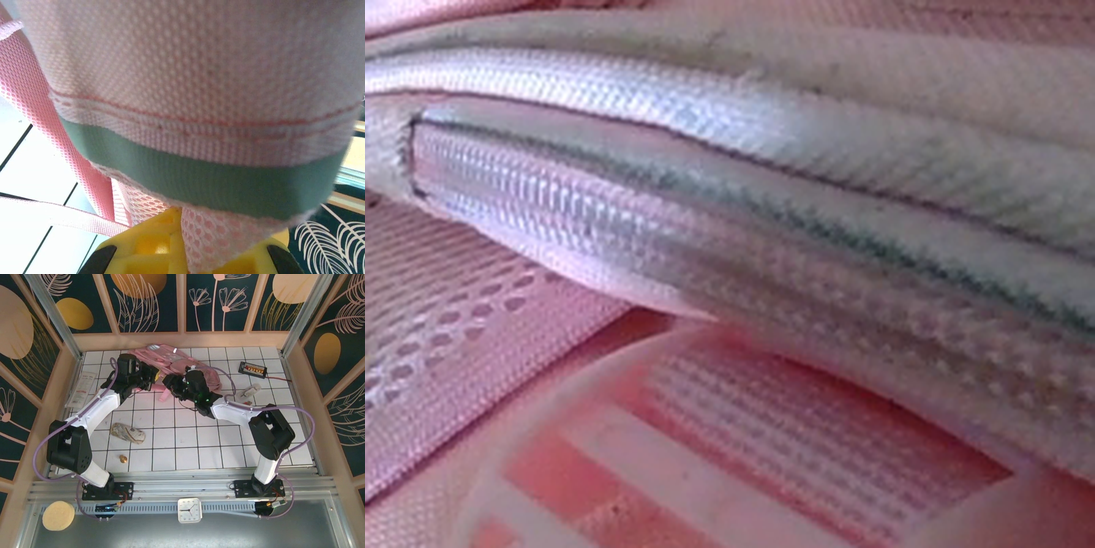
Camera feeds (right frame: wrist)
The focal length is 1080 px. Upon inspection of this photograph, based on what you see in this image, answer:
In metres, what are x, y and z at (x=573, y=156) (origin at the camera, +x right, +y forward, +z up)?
(-0.013, 0.088, 0.009)

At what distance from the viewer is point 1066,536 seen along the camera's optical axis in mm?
71

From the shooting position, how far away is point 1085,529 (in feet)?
0.234

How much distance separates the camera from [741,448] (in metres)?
0.076

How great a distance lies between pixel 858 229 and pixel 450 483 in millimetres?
41

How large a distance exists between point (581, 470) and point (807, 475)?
0.059 ft

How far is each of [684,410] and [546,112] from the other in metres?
0.030

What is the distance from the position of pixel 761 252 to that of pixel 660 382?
0.54 inches

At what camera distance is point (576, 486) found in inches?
3.12

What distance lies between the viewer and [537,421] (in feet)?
0.280

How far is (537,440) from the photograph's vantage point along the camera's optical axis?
84 millimetres

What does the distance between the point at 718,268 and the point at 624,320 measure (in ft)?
0.054

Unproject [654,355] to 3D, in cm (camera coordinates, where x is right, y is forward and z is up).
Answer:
(-0.6, 8.6, -0.6)

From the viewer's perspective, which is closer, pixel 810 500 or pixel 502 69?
pixel 810 500

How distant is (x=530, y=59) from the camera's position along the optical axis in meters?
0.095

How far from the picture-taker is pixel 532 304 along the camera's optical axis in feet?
0.318

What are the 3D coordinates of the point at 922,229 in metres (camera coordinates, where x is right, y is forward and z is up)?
(0.012, 0.072, 0.003)

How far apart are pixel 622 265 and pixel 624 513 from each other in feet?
0.066

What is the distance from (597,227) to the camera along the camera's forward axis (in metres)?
0.086
